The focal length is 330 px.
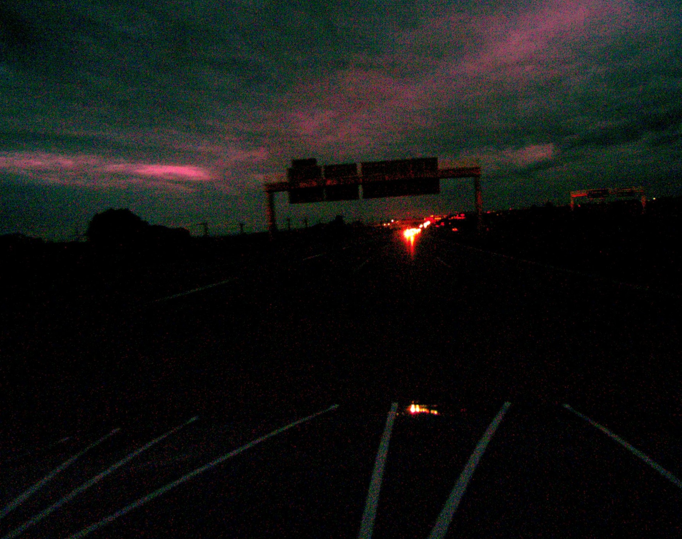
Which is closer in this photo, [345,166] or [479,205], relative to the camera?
[479,205]

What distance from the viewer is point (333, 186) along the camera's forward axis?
39.1 meters

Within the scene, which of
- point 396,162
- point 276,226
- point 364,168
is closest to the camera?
point 396,162

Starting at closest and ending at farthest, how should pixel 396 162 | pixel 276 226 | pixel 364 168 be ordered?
pixel 396 162 < pixel 364 168 < pixel 276 226

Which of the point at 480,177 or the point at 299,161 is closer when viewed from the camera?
the point at 480,177

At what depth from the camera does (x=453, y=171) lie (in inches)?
1372

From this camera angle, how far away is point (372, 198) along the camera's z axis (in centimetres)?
3873

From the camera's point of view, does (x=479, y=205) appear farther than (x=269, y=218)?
No

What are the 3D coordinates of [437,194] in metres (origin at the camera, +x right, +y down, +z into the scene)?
(11.07, -8.56, 36.86)

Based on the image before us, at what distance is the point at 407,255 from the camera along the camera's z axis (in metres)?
21.9

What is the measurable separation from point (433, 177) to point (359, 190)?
8.90 m

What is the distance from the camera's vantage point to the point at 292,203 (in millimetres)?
41052

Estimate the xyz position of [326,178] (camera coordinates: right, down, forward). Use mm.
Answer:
(-1690, -10341, 38295)

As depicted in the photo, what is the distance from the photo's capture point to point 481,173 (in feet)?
113

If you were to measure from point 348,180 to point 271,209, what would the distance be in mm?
9678

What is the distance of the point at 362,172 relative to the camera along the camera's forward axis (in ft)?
126

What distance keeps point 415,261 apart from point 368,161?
23774mm

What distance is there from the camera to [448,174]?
115 feet

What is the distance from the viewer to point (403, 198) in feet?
134

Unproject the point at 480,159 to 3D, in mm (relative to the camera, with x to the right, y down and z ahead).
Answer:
(15141, -11957, 34001)

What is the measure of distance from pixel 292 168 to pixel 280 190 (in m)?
3.13

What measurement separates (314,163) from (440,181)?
49.1 ft

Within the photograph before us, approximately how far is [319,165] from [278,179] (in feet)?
17.2
